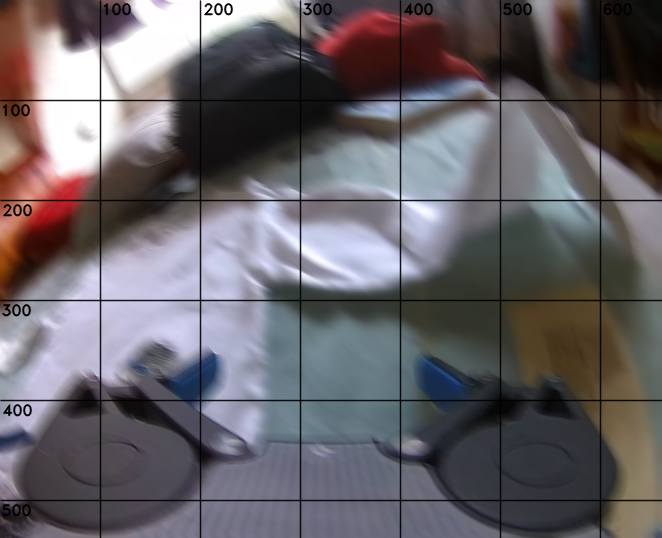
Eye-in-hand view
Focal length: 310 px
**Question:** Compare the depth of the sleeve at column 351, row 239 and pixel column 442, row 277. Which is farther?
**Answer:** The sleeve at column 351, row 239

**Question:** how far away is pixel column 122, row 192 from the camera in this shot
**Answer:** 61.5 cm

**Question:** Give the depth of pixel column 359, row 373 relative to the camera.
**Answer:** 16.4 cm

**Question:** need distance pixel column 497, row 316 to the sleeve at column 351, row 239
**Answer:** 13.0 cm

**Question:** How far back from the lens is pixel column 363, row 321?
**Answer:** 18.7 cm

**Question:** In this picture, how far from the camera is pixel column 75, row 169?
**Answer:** 148.0 cm

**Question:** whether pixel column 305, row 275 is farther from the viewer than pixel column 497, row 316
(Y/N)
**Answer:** Y

